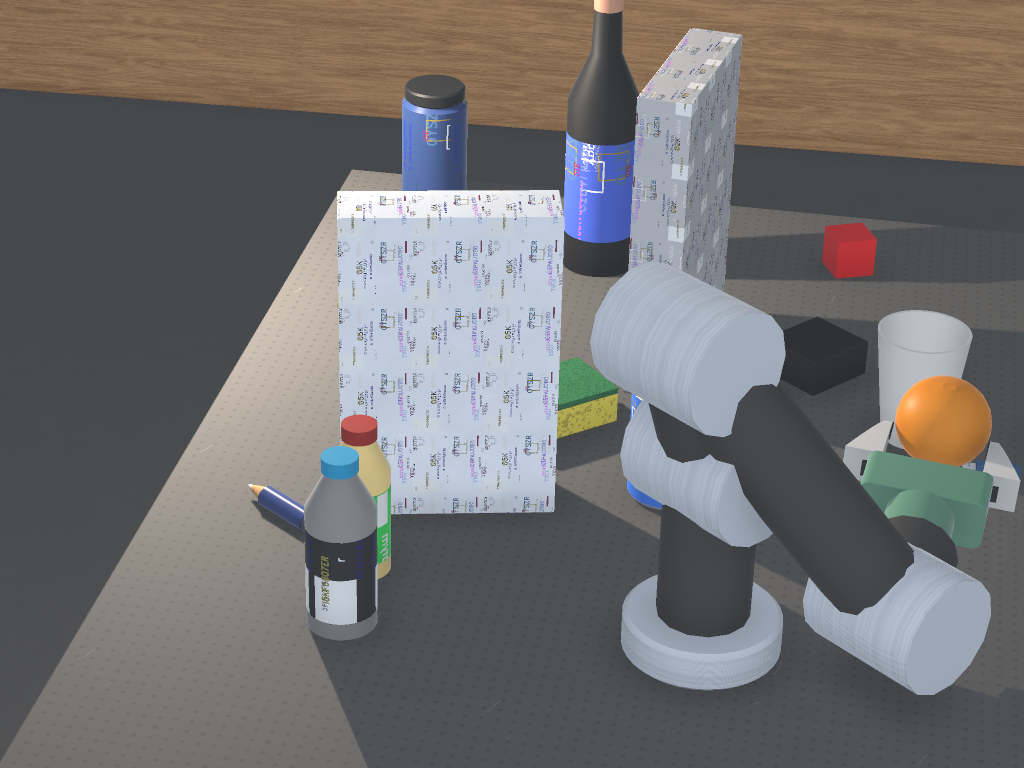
Prompt: What depth would a depth sensor at the camera report for the bottle near (x=600, y=153)?
A. 8.1 ft B. 17.4 ft
Response: A.

Prompt: Tell me if the box near (x=454, y=342) is farther away than the spot at pixel (x=86, y=480).
A. No B. Yes
Response: A.

Prompt: If I'm looking through this camera, how far away is the spot at pixel (x=682, y=248)?
A. 12.1 ft B. 4.4 ft C. 7.3 ft
Response: C.

Prompt: Which is further off, the spot at pixel (x=454, y=162) or the spot at pixel (x=4, y=689)?
A. the spot at pixel (x=454, y=162) B. the spot at pixel (x=4, y=689)
Response: B.

Prompt: Work out how far the spot at pixel (x=454, y=162) is from the bottle near (x=600, y=153).
A. 0.3 ft B. 0.5 ft C. 0.2 ft D. 0.7 ft
Response: D.

Prompt: I need the depth offset of the spot at pixel (x=151, y=502) relative to the spot at pixel (x=545, y=411), please.
A. 2.4 ft B. 5.0 ft C. 22.4 ft D. 10.6 ft
Response: B.

Prompt: Need depth of the spot at pixel (x=715, y=166) from the camera.
A. 7.5 ft B. 14.7 ft C. 28.6 ft
Response: A.

Prompt: Please determine how far apart the spot at pixel (x=682, y=248) and the spot at pixel (x=4, y=689) are.
A. 2.2 ft B. 4.5 ft
Response: B.

